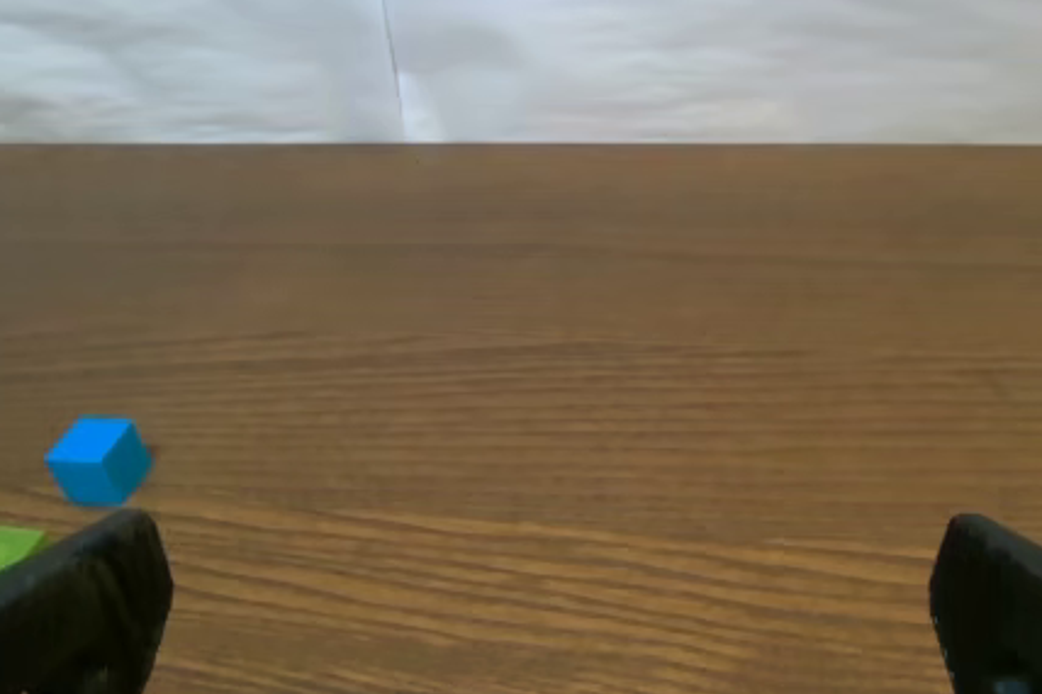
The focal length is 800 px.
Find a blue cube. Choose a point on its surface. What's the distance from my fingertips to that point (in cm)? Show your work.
Where the fingertips would meet: at (549, 555), depth: about 9.9 cm
Blue cube: at (98, 459), depth: about 33.1 cm
Ahead = object depth - fingertip depth = 33.1 - 9.9 = 23.2 cm
Right of the fingertips: about -18.7 cm
Down from the fingertips: about 3.1 cm
Distance = sqrt(ahead^2 + right^2 + down^2) = sqrt(23.2^2 + (-18.7)^2 + 3.1^2) = 30.0 cm
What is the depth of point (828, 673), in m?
0.261
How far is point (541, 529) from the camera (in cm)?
32.0
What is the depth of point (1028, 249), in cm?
46.7
